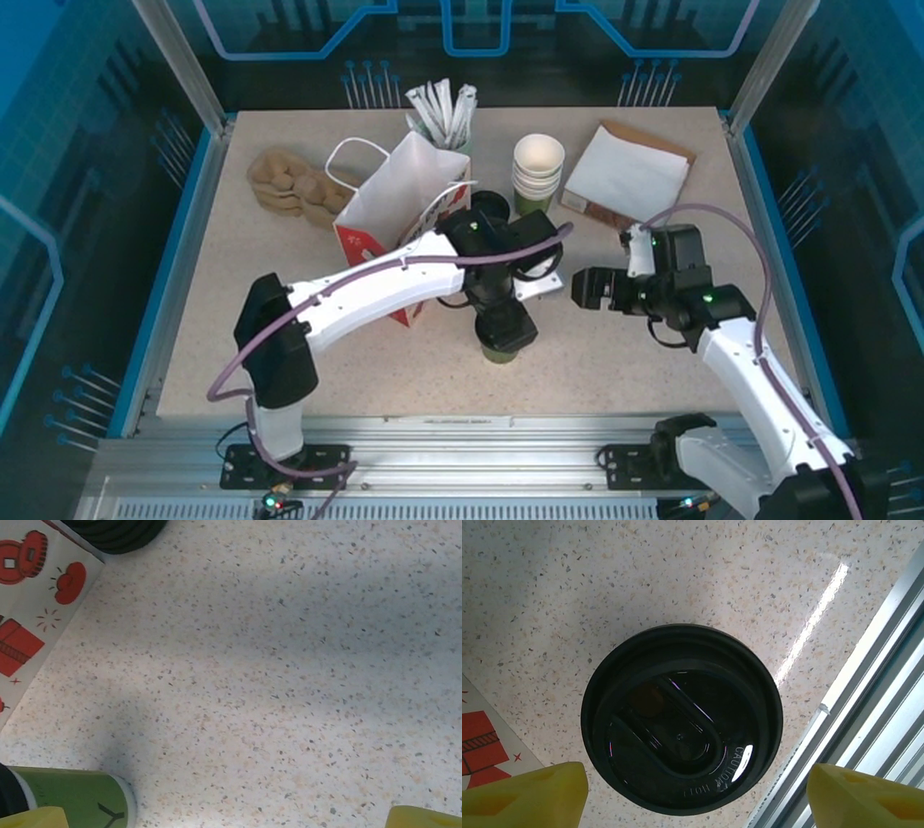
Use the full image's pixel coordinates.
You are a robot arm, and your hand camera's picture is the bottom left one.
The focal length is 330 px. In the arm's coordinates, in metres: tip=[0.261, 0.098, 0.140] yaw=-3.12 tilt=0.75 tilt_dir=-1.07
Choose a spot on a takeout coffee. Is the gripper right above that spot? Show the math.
Takeout coffee: pixel (93, 819)
Spot straight below the gripper: (307, 789)
Offset right in the picture ≈ -0.126 m
Offset up in the picture ≈ -0.017 m
Picture right, in the arm's axes = (cos(yaw), sin(yaw)) = (cos(-3.12), sin(-3.12)) = (-1.000, -0.022)
Picture up, in the arm's axes = (-sin(yaw), cos(yaw)) = (0.022, -1.000)
Move = offset right · picture right + offset up · picture up = -0.126 · (-1.000, -0.022) + (-0.017) · (0.022, -1.000) = (0.126, 0.020) m
New position = tip + move = (0.261, 0.098) + (0.126, 0.020) = (0.387, 0.118) m
Length of the move = √(0.126² + 0.020²) = 0.128 m
Lined up (within 0.02 m)? 0.128 ≥ 0.02, so no
